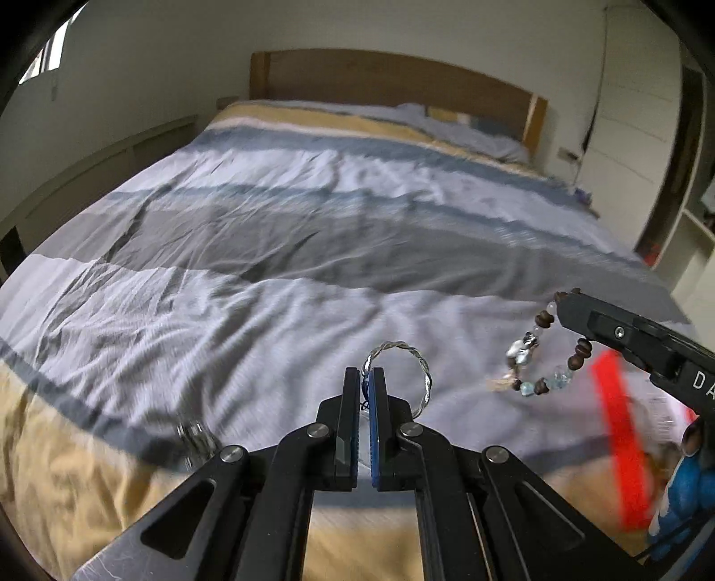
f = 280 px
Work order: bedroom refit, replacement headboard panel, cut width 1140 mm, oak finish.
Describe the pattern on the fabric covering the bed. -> It has wide bands of white, grey, blue-grey and yellowish tan running across it.
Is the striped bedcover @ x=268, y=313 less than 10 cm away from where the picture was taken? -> nope
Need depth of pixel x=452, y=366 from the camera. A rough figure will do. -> 21 cm from the camera.
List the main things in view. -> Bed with headboard, bedcover, gripper fingers, twisted metallic ring, beaded bracelet, wall, shelving
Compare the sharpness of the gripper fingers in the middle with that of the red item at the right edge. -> The gripper fingers in the middle are fairly sharp, while the red item at the right edge is blurry.
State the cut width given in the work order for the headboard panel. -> The work order gives a cut width of 1140 mm.
